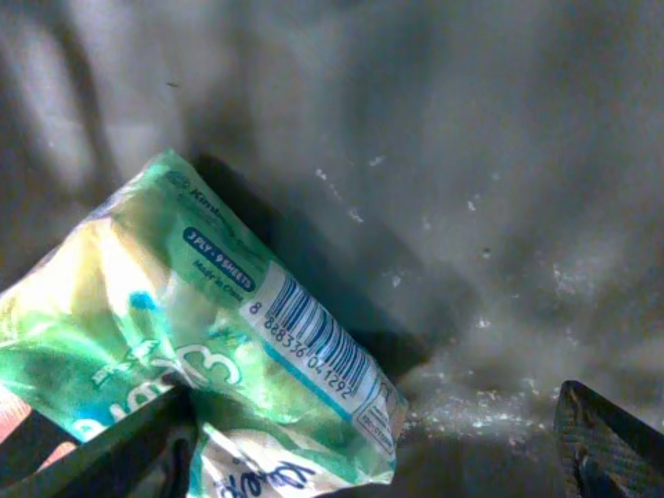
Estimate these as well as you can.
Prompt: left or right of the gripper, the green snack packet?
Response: left

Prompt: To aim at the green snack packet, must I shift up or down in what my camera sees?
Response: up

